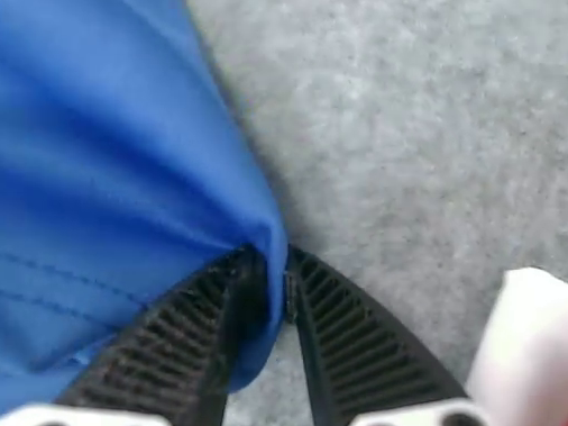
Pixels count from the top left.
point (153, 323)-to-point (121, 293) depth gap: 28mm.
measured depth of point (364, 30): 124mm.
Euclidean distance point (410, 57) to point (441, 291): 61mm.
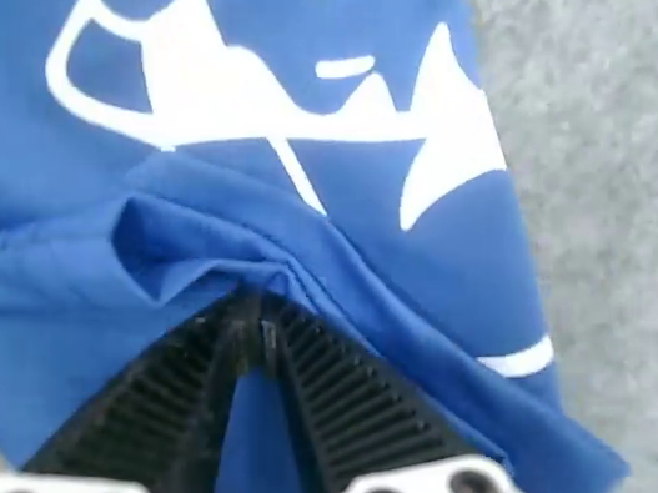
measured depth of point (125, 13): 110mm.
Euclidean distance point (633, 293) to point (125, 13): 131mm.
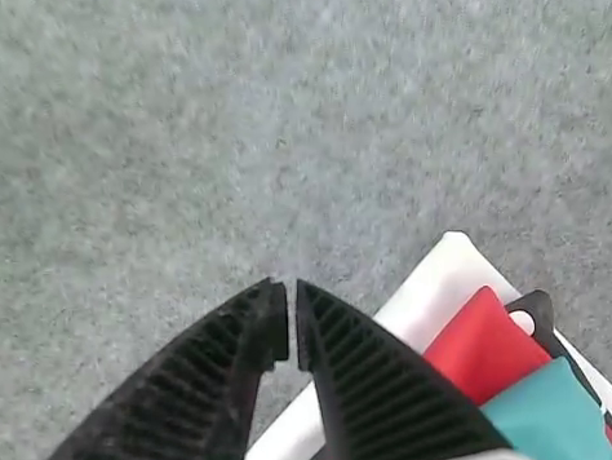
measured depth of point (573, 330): 256mm.
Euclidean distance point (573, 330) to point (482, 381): 73mm.
